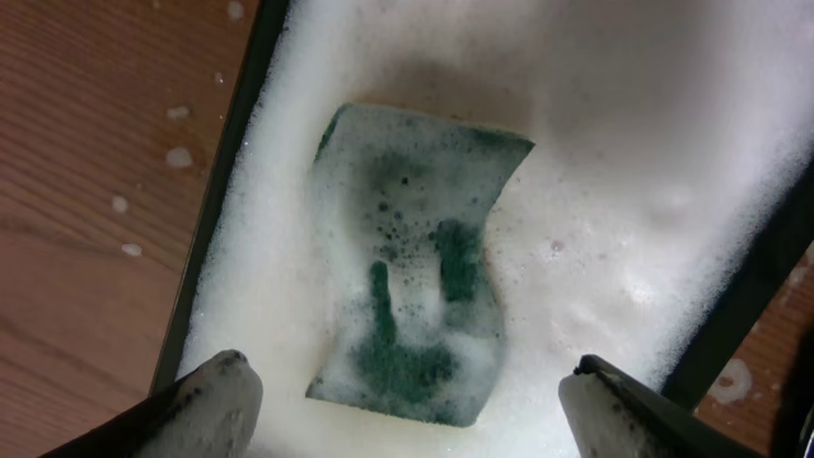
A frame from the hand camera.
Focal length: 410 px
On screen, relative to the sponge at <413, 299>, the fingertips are lower.
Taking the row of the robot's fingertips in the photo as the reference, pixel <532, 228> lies above it.
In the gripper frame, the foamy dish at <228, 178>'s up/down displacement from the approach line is 13 millimetres up.
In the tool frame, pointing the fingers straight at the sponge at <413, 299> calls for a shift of 2 millimetres to the right and 25 millimetres down.
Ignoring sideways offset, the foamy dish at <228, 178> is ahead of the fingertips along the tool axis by 101 millimetres.
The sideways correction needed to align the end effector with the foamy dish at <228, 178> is 79 millimetres to the left.
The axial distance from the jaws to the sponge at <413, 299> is 65 millimetres.
